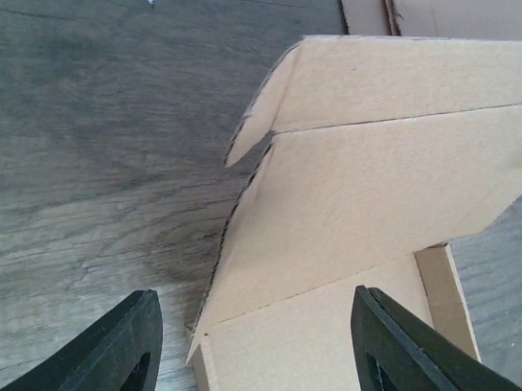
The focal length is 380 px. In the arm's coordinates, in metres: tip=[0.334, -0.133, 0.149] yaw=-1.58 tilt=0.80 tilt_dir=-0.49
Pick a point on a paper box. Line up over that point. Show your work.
Paper box: pixel (407, 140)
Going straight down, the gripper lands at: (153, 289)
Gap right in the picture ≈ 0.068 m
Gap up in the picture ≈ 0.058 m
Picture right, in the arm's axes = (cos(yaw), sin(yaw)) = (cos(-1.58), sin(-1.58)) = (-0.009, -1.000)
Picture up, in the arm's axes = (-sin(yaw), cos(yaw)) = (1.000, -0.009)
Move = gap right × picture right + gap up × picture up = 0.068 × (-0.009, -1.000) + 0.058 × (1.000, -0.009) = (0.057, -0.069) m
Target = tip + move = (0.334, -0.133) + (0.057, -0.069) = (0.391, -0.202) m
Distance to move = √(0.057² + (-0.069)²) = 0.089 m
Lined up to begin with (within 0.02 m)? 0.089 ≥ 0.02, so no
